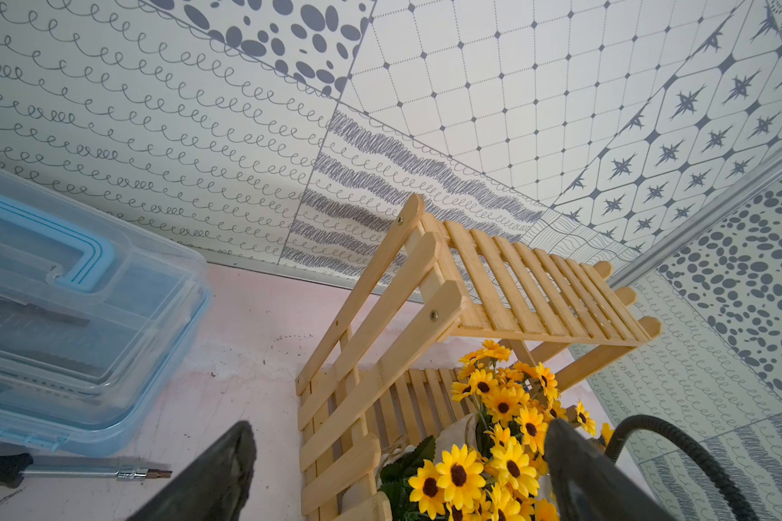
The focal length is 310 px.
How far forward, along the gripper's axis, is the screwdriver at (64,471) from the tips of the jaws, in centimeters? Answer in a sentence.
The fingertips would draw level with the screwdriver at (64,471) after a forward move of 8.6cm.
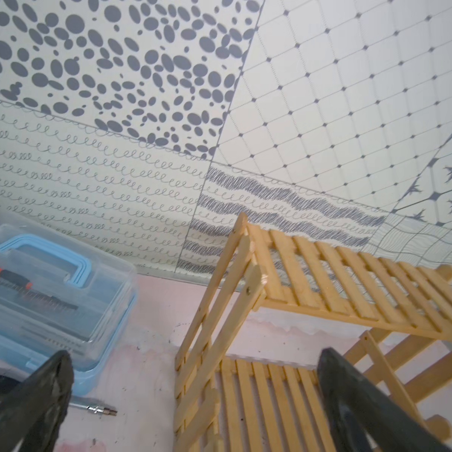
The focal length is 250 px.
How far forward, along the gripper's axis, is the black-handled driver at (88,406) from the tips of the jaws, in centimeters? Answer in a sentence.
The fingertips would draw level with the black-handled driver at (88,406) after a forward move of 13.5cm.
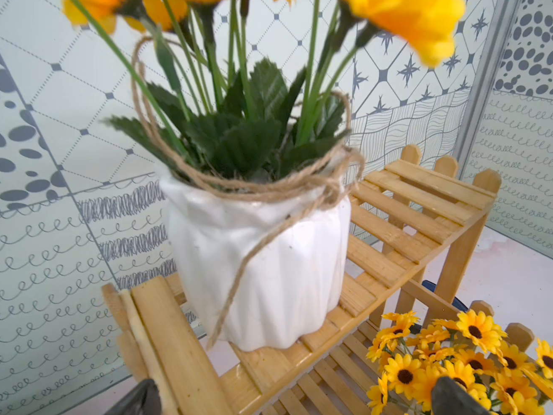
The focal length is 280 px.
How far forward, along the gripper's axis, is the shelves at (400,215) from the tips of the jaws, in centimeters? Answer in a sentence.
The fingertips would draw level with the shelves at (400,215) after a forward move of 14.4cm.
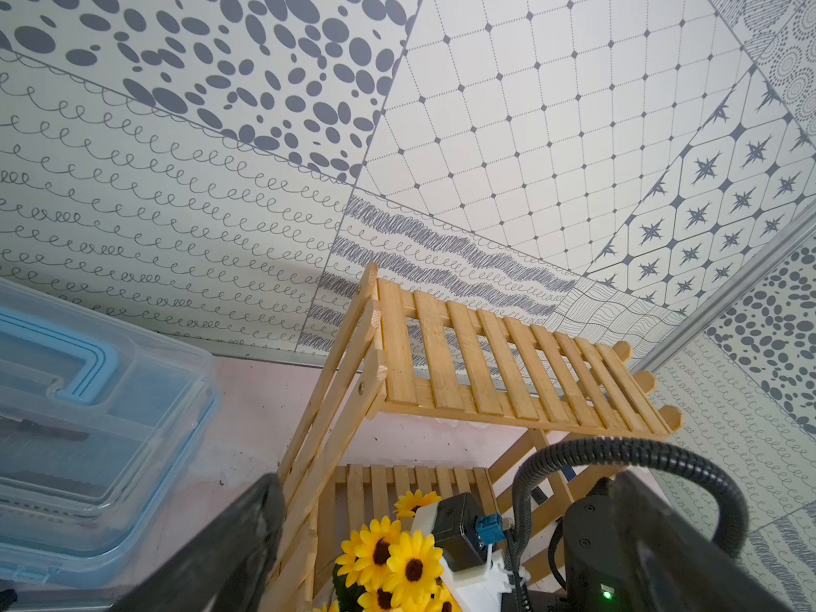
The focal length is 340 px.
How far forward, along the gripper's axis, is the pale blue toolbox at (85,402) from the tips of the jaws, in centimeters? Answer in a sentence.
The fingertips would draw level with the pale blue toolbox at (85,402) after a forward move of 12.7cm.
